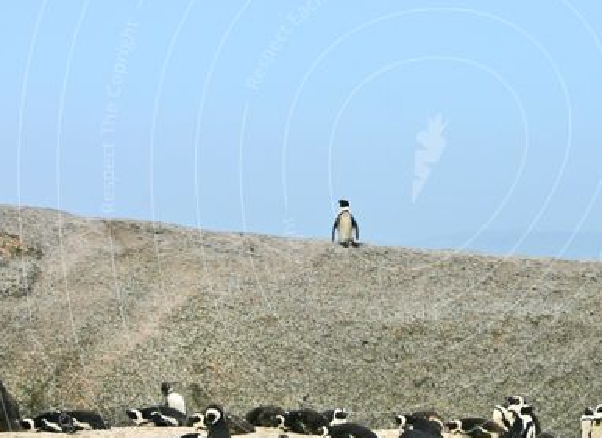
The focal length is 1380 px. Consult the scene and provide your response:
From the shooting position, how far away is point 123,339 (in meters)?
27.4

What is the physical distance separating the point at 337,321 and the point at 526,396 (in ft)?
13.7

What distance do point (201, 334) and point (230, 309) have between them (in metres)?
0.97

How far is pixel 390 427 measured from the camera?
24.8 metres

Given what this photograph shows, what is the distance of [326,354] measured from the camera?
26.9 meters

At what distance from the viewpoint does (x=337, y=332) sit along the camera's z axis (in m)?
27.5

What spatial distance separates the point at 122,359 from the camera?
26867 millimetres

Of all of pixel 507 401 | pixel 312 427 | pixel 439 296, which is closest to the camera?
pixel 312 427

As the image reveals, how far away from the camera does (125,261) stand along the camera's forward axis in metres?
29.8

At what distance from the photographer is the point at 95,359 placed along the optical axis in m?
26.9

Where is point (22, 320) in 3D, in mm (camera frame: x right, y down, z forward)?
(-5460, 1995, 27801)

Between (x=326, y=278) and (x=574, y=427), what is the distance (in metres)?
6.64

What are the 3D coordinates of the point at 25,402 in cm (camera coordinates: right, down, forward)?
(-504, 339, 2598)

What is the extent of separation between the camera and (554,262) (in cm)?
3036

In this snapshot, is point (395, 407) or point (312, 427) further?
point (395, 407)

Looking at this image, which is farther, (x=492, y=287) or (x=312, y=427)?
(x=492, y=287)

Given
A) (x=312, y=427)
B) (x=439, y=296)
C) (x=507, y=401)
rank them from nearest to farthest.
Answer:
(x=312, y=427)
(x=507, y=401)
(x=439, y=296)

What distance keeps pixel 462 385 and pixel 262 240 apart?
6863 millimetres

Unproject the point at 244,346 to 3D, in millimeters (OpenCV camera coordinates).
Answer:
(-1105, 2505, 27234)

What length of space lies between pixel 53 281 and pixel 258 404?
18.9ft

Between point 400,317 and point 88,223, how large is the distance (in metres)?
7.74

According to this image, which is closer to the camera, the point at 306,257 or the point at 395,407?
the point at 395,407

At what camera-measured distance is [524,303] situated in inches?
1132
